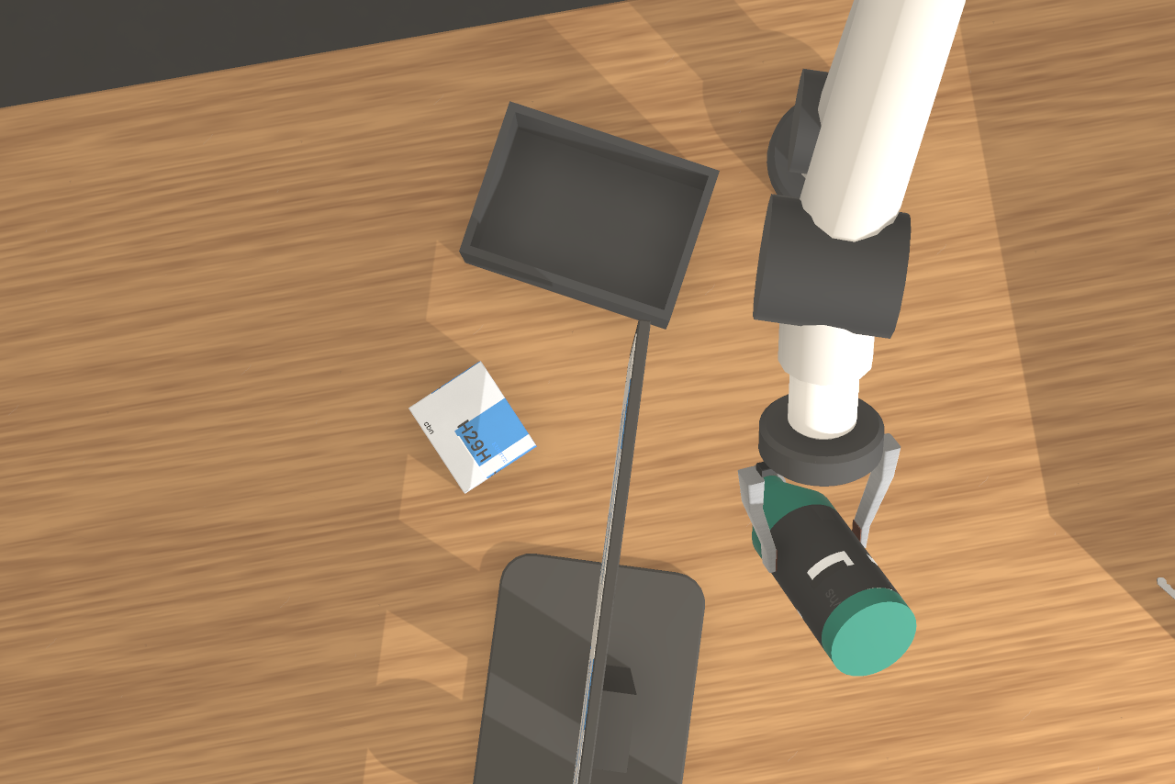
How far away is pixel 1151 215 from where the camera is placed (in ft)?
6.292

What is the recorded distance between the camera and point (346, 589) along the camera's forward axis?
190.3cm

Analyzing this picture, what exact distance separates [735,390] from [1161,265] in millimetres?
369

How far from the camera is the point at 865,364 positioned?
1461 mm

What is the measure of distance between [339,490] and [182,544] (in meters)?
0.137

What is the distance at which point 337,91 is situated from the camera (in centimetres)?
192.4

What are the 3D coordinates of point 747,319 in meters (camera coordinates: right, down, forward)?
(0.133, -0.060, 1.914)

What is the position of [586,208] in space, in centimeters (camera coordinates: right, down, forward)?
(-0.1, -15.2, 191.6)

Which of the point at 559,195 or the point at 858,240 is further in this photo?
the point at 559,195

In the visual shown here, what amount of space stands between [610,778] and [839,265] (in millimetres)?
638

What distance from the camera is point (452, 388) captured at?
188.5 cm

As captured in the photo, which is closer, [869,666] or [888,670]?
[869,666]

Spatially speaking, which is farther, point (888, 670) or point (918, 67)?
point (888, 670)

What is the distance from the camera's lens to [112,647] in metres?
1.901

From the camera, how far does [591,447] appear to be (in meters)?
1.909

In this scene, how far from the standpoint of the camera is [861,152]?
1.386 metres

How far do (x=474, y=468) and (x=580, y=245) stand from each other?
206 mm
